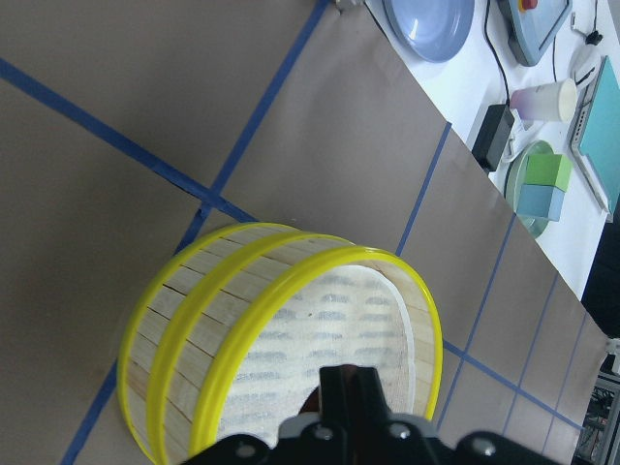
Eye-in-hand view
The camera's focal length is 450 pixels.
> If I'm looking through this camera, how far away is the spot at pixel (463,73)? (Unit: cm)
69cm
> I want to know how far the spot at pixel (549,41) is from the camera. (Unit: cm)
81cm
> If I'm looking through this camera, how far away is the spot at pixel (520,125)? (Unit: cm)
82cm
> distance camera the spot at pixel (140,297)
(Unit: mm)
322mm
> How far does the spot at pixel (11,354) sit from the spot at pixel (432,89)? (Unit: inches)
23in
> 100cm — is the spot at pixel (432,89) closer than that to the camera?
Yes
